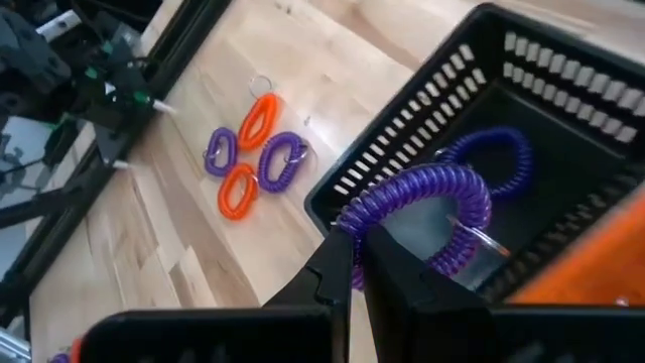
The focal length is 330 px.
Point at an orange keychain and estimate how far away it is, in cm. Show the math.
Location: (236, 212)
Edges: (224, 216), (251, 169)
Apparent size = √((251 - 224)² + (216 - 169)²) = 54 px
Real size ≈ 5.2 cm
Depth = focal length × real size / apparent size = 330 × 5.2 / 54 = 31.8 cm
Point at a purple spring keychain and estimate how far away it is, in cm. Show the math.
Location: (285, 139)
Edges: (265, 189), (293, 133)
Apparent size = √((293 - 265)² + (189 - 133)²) = 63 px
Real size ≈ 5.6 cm
Depth = focal length × real size / apparent size = 330 × 5.6 / 63 = 29.3 cm
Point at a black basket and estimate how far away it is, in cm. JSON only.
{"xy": [514, 75], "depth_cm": 19.1}
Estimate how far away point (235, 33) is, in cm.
39.6
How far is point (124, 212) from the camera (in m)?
0.437
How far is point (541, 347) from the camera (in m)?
0.037
